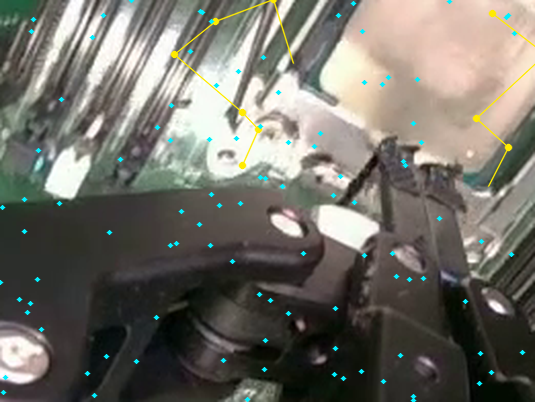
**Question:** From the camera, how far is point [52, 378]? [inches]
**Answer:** 2.8

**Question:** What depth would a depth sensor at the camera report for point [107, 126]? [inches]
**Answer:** 7.3

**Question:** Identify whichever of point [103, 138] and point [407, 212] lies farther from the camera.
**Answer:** point [103, 138]

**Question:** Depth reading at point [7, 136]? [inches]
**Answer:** 7.7

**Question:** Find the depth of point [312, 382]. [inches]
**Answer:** 4.3

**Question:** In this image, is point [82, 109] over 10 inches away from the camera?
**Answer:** Nope

